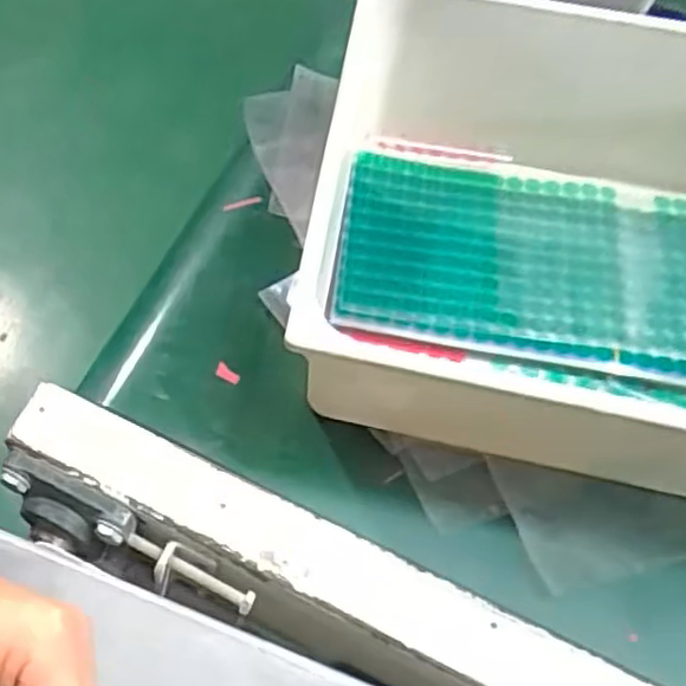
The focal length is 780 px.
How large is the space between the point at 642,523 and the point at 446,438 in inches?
4.78

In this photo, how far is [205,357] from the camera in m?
0.51

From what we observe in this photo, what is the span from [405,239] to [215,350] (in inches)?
6.07

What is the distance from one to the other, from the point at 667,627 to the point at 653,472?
87 millimetres

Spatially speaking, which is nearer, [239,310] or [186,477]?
[186,477]

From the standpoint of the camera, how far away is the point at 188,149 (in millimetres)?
1616

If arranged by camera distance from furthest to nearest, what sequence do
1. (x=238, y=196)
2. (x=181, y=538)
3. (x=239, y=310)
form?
(x=238, y=196)
(x=239, y=310)
(x=181, y=538)

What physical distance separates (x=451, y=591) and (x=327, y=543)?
7.5 centimetres

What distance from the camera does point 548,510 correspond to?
49.1cm

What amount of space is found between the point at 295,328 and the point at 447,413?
0.11 metres

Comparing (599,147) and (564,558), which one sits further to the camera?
(599,147)

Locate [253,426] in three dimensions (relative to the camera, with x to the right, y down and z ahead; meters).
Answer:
(-0.059, 0.053, 0.491)

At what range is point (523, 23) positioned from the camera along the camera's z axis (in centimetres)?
55.7

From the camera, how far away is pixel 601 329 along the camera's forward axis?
1.826 ft

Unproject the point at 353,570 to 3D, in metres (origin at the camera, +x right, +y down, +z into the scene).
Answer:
(0.004, 0.132, 0.450)

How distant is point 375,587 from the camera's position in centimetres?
44.8

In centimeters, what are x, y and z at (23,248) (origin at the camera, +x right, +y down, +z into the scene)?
(-74.7, -22.3, 173.4)

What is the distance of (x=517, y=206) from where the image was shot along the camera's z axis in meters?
0.60

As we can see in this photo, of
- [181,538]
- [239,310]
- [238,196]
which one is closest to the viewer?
[181,538]

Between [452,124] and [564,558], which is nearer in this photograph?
[564,558]

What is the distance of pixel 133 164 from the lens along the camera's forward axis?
161.6 centimetres

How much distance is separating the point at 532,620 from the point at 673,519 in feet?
0.36

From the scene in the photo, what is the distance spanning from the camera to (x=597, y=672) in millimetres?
452
